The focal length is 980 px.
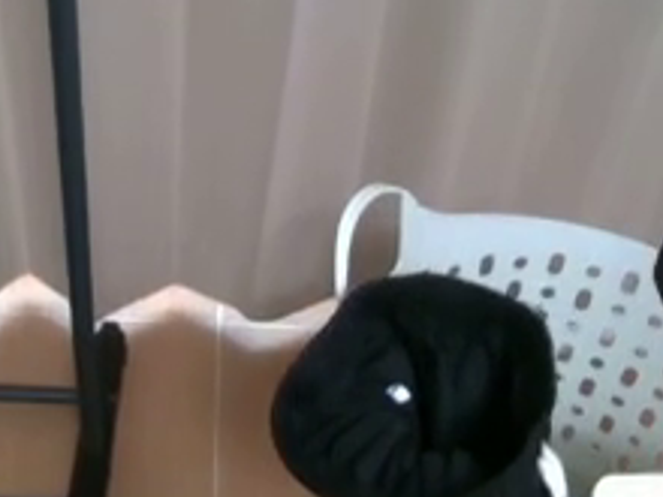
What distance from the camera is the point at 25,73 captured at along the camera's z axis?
3.400ft

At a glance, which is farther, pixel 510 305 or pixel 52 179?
pixel 52 179

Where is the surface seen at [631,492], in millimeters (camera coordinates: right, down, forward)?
(213, 175, 716)

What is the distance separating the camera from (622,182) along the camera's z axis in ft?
3.839

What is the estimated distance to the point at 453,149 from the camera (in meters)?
1.094

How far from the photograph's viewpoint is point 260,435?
113.2 centimetres

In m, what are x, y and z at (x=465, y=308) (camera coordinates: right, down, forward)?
(0.101, 0.047, 0.762)

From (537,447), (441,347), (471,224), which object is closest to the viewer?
(537,447)

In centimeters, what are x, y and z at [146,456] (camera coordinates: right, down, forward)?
(-20.9, 23.5, 108.3)

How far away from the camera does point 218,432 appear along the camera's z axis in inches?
44.35

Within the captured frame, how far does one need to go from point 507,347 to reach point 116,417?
532 mm

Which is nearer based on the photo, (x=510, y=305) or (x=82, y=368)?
(x=510, y=305)

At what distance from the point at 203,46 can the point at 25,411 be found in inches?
18.22

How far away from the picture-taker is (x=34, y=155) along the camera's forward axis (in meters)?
1.100

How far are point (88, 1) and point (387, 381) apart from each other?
0.485m

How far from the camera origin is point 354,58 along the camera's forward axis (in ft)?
3.440

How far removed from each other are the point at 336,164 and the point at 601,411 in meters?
0.392

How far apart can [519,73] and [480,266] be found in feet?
0.747

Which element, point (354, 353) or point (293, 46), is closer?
point (354, 353)

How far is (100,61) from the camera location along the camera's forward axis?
991 mm

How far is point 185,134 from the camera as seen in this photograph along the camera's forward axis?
1125 mm

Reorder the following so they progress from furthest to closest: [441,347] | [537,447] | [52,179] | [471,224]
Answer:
[52,179], [471,224], [441,347], [537,447]

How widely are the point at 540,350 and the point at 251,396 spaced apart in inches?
20.52
